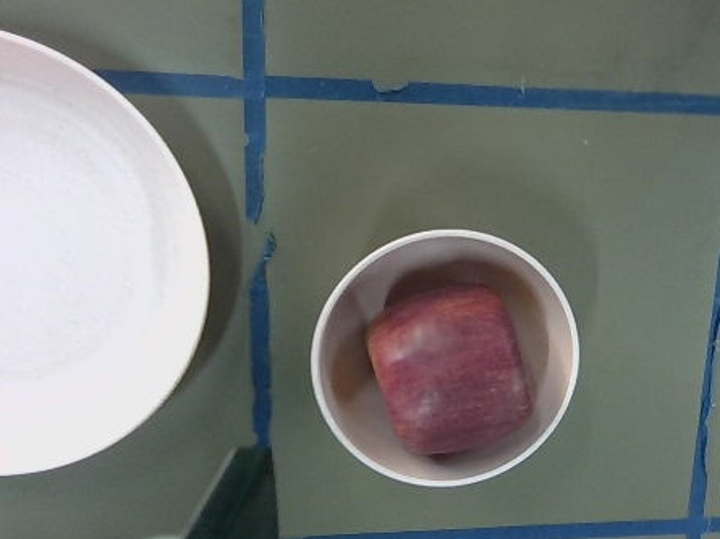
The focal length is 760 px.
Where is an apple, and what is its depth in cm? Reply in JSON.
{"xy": [444, 353], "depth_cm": 31.7}
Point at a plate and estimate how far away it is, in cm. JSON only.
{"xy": [63, 259], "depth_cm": 34.6}
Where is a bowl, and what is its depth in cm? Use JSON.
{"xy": [444, 256], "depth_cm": 36.2}
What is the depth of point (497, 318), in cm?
32.4
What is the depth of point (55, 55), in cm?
30.4
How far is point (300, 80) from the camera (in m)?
0.346
